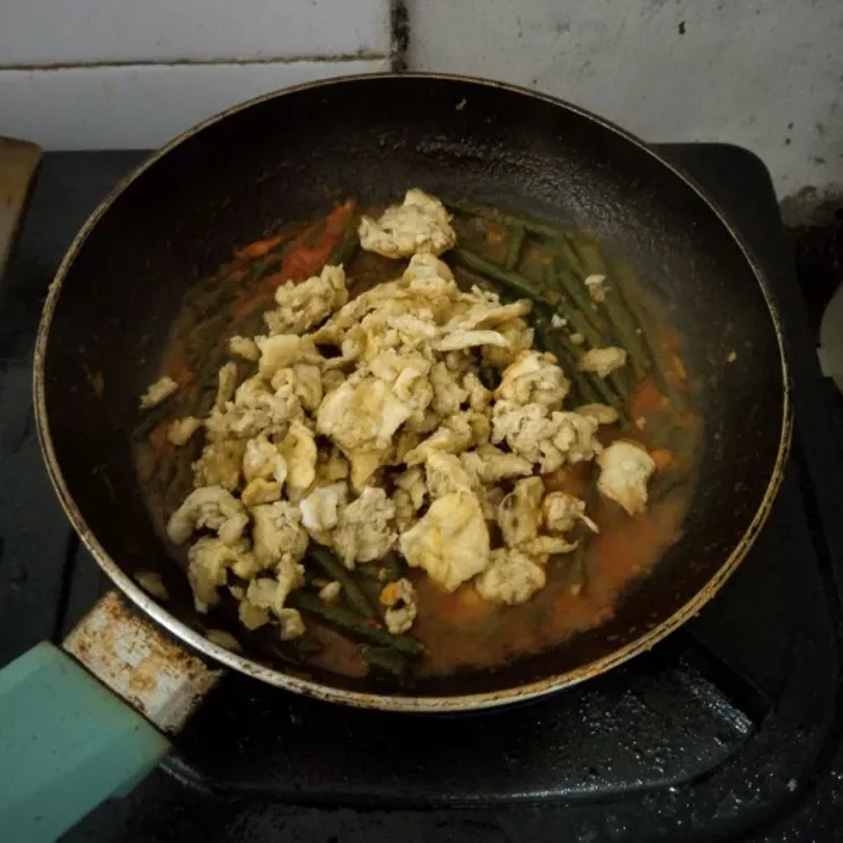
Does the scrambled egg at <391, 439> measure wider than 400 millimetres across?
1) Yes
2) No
2
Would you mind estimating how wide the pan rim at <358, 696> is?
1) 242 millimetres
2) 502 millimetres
1
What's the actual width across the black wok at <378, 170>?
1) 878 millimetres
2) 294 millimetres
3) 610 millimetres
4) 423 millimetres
2
